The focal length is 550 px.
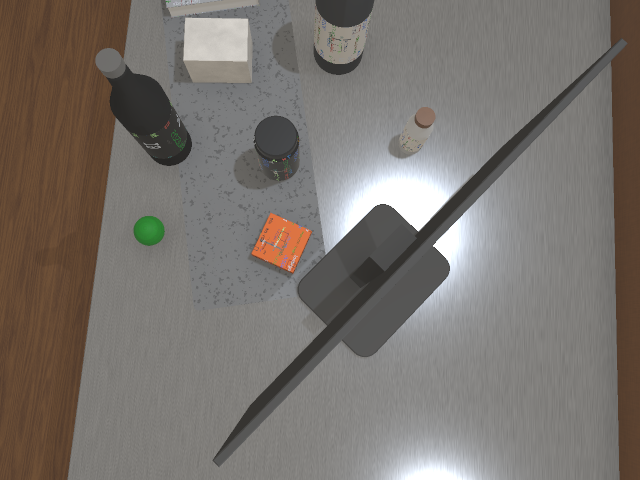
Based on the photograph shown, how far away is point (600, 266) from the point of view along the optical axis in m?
0.931

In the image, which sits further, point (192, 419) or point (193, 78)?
point (193, 78)

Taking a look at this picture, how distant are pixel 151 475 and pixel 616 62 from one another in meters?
1.053

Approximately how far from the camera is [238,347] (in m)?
0.891

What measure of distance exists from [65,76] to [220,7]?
3.311 ft

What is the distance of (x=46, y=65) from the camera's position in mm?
1755

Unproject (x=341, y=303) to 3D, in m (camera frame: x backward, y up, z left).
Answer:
(-0.897, -0.104, -0.035)

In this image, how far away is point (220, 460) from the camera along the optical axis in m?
0.452

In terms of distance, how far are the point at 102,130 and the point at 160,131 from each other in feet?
3.464

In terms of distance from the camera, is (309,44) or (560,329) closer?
(560,329)

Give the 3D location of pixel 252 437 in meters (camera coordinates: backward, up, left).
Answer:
(-0.870, -0.314, 0.107)

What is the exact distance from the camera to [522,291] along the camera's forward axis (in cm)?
92.0

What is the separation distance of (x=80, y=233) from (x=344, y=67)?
1.098 meters

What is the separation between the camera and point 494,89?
3.203 feet

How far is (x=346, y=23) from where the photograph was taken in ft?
2.650

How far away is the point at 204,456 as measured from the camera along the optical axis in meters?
0.863

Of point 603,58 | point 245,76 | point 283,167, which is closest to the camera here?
point 603,58

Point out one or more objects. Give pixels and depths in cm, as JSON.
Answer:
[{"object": "bottle", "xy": [417, 131], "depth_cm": 85.7}, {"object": "box", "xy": [218, 50], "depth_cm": 88.5}, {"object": "jar", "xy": [277, 147], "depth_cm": 80.9}]
